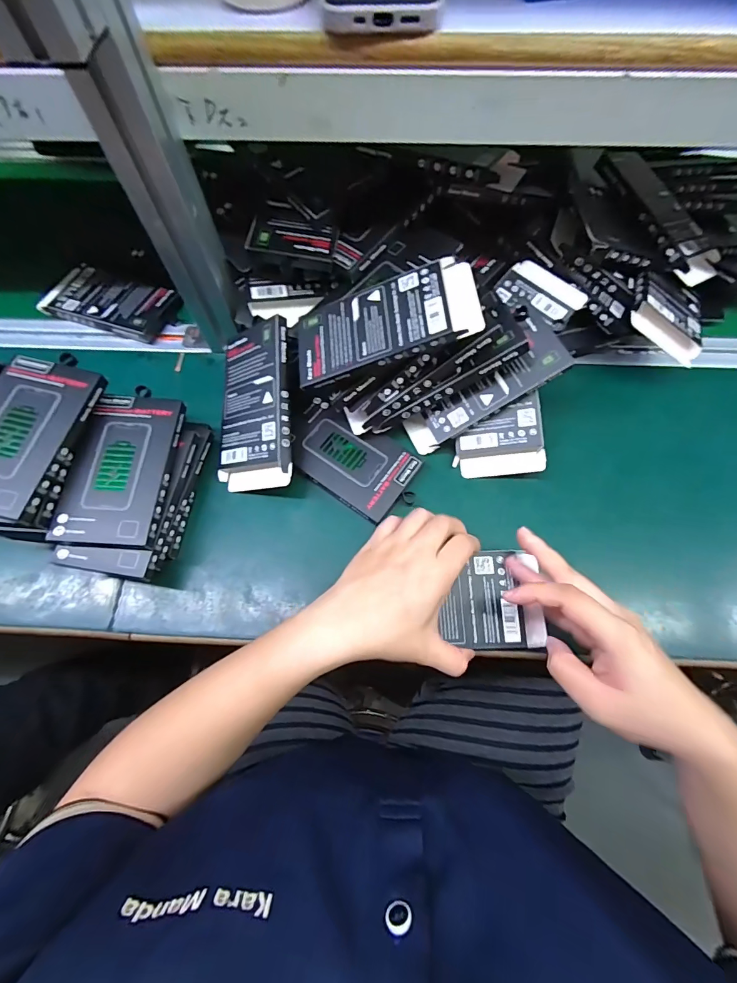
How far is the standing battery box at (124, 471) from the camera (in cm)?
33.3
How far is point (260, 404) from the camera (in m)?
0.363
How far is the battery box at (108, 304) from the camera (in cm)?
46.3
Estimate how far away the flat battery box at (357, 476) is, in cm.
38.1
